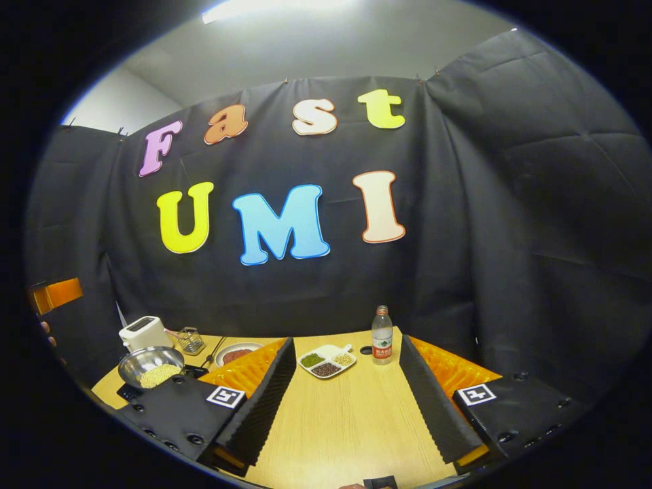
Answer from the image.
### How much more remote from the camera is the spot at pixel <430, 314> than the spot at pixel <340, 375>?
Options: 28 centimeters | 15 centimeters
28 centimeters

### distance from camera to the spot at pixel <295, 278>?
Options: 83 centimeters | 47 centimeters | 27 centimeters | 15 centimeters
83 centimeters

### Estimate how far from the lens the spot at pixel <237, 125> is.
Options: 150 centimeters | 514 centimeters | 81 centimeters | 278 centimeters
81 centimeters

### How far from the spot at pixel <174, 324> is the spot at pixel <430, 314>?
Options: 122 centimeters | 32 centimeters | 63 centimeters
122 centimeters

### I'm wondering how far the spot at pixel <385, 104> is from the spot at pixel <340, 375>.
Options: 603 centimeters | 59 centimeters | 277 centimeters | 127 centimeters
127 centimeters

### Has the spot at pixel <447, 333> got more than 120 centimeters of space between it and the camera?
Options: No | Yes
No

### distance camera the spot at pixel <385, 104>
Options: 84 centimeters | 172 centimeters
84 centimeters

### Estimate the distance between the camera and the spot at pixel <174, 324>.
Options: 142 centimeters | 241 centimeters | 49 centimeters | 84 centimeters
84 centimeters

